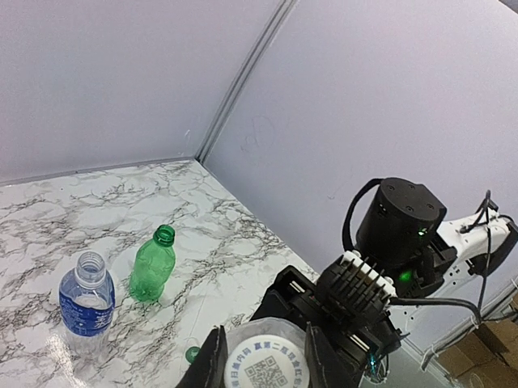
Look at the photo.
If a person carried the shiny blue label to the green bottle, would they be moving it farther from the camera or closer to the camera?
farther
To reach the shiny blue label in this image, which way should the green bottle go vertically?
down
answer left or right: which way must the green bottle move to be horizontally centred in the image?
right
